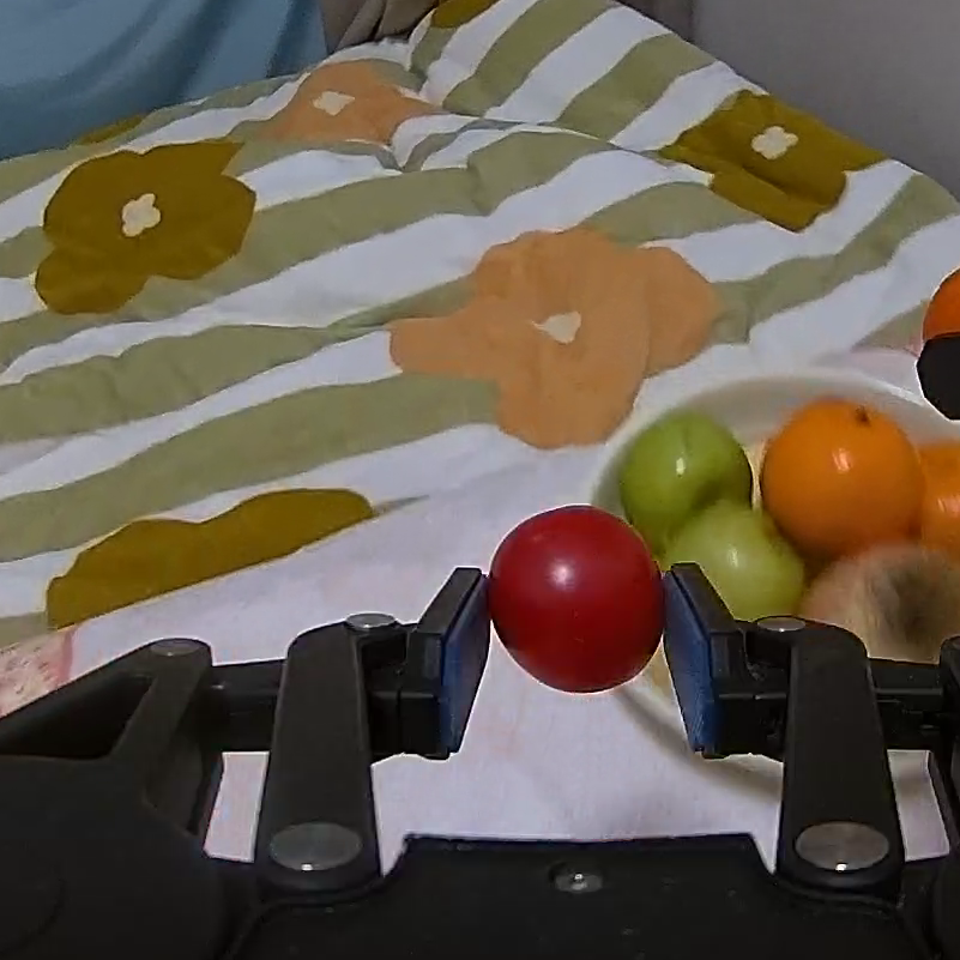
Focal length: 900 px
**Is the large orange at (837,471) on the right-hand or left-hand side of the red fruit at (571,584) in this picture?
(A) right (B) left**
(A)

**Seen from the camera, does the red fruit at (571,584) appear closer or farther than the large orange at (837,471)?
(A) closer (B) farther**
(A)

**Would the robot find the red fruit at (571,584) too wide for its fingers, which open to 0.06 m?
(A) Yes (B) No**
(B)

